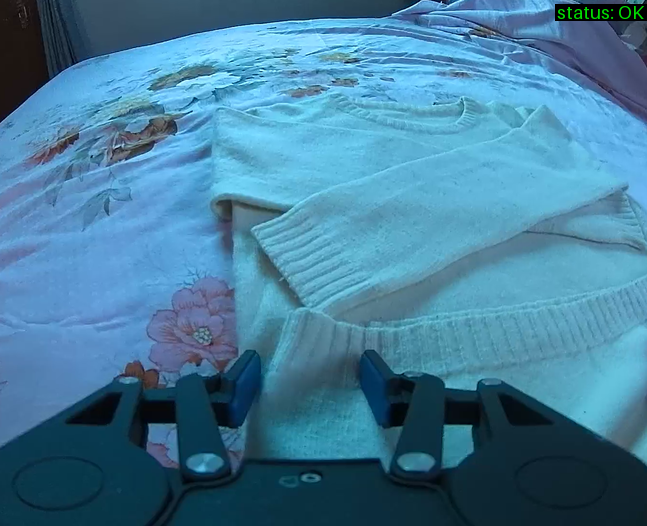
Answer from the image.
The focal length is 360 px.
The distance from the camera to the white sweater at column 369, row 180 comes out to twenty-five centimetres.
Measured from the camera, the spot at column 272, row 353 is fifteen centimetres away.
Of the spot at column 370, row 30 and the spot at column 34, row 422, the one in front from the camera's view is the spot at column 34, row 422.
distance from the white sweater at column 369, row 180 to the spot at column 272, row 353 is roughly fifteen centimetres
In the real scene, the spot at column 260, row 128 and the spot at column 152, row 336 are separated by twenty-one centimetres, point to point.
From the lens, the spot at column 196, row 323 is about eighteen centimetres away.
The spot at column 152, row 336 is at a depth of seventeen centimetres.
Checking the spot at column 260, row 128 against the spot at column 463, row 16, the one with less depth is the spot at column 260, row 128.
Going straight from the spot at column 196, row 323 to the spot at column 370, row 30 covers eighty-two centimetres.
